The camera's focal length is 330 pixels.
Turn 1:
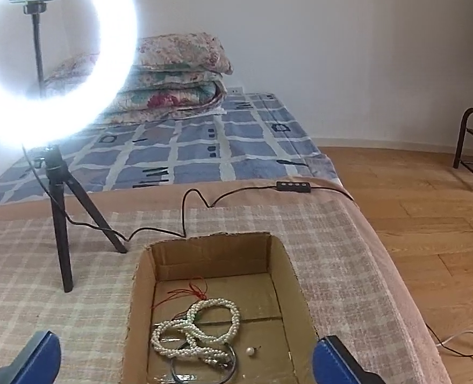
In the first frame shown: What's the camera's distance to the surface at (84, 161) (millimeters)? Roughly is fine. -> approximately 883 millimeters
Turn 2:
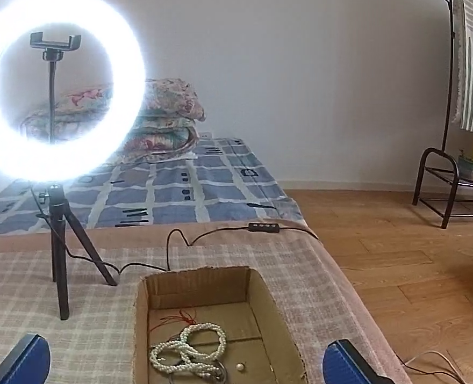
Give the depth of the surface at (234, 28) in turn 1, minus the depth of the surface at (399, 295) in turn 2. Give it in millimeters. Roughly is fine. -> 491 millimeters
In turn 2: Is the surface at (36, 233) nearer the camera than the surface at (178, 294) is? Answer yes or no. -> no
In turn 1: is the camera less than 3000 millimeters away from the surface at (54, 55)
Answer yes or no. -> yes
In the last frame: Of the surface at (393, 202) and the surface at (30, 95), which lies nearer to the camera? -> the surface at (30, 95)
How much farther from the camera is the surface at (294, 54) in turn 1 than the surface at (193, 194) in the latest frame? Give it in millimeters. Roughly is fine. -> 624 millimeters
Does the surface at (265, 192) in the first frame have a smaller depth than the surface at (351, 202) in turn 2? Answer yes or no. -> yes
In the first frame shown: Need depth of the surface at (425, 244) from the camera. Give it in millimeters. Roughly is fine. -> approximately 1031 millimeters
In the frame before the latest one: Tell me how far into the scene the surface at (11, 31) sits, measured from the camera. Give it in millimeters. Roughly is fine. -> approximately 925 millimeters
